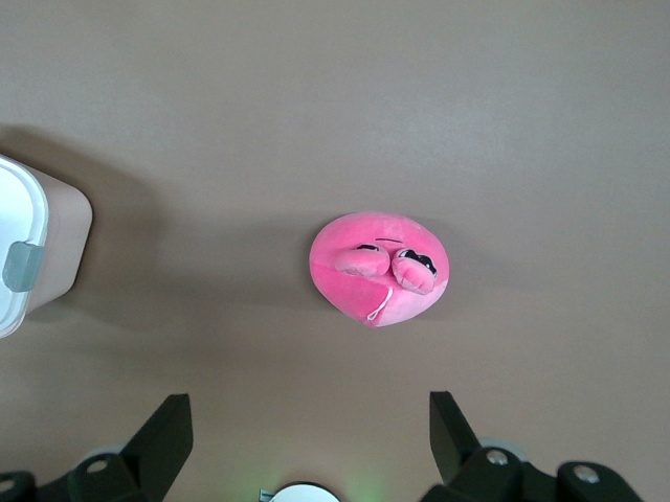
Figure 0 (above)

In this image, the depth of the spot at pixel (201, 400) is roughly 70cm.
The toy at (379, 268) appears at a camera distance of 44cm.
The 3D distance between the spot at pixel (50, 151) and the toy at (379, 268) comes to 57cm.
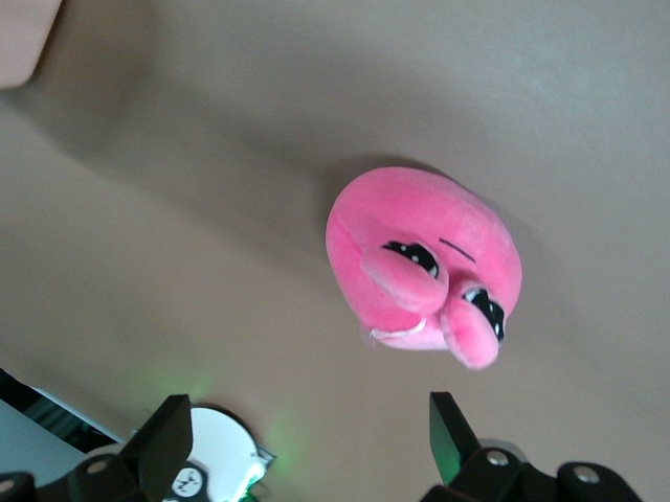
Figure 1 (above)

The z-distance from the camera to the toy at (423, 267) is 27cm.
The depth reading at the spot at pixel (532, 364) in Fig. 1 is 46cm.
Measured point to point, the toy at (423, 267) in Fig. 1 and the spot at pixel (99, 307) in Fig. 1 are 56cm apart.
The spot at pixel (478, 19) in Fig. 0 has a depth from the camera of 55cm.
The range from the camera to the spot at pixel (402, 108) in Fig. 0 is 58cm.
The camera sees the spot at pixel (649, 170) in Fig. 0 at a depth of 57cm.
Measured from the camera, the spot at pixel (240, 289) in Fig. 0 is 66cm away.
